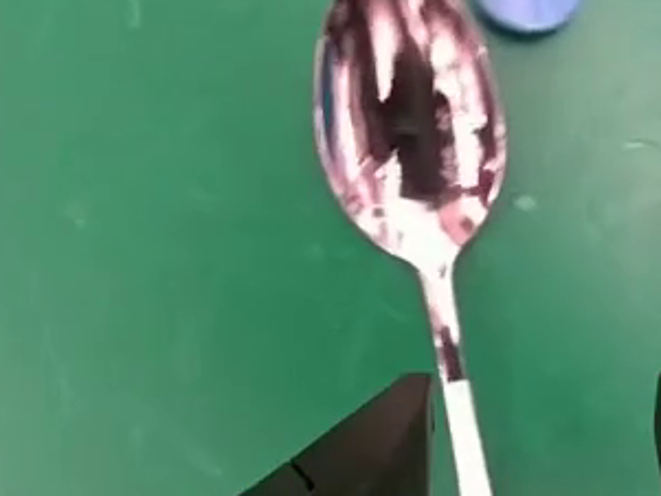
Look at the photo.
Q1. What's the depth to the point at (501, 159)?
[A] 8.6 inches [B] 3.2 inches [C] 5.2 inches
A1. [C] 5.2 inches

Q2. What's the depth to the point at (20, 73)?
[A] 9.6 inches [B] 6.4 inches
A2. [B] 6.4 inches

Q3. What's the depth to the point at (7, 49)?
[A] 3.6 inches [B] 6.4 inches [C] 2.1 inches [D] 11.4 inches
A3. [B] 6.4 inches

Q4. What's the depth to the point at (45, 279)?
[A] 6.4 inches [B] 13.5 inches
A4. [A] 6.4 inches

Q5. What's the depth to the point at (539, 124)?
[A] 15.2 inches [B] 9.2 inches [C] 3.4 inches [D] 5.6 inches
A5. [D] 5.6 inches

